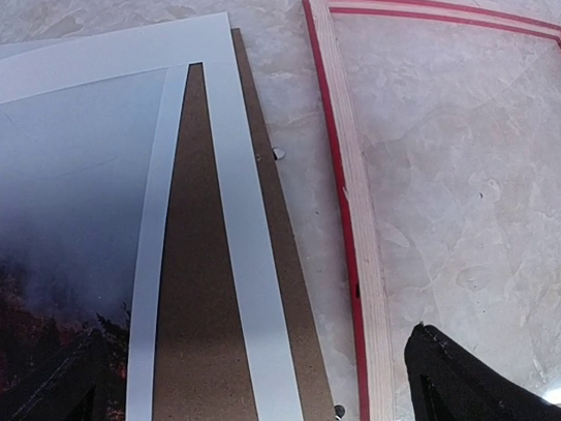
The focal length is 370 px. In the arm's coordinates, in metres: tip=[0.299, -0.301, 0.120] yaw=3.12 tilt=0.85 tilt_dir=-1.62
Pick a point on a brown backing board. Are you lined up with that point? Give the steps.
Brown backing board: at (201, 369)
Where the gripper would land if lowered straight down: (249, 336)
Gap right in the picture ≈ -0.028 m
Gap up in the picture ≈ -0.021 m
Picture right, in the arm's axes = (cos(yaw), sin(yaw)) = (cos(3.12), sin(3.12)) = (-1.000, 0.022)
Picture up, in the arm's axes = (-sin(yaw), cos(yaw)) = (-0.022, -1.000)
Move = gap right · picture right + gap up · picture up = -0.028 · (-1.000, 0.022) + (-0.021) · (-0.022, -1.000) = (0.028, 0.020) m
Target = tip + move = (0.299, -0.301) + (0.028, 0.020) = (0.327, -0.281) m
Length of the move = √(0.028² + 0.020²) = 0.034 m
Lined up (within 0.02 m)? 0.034 ≥ 0.02, so no
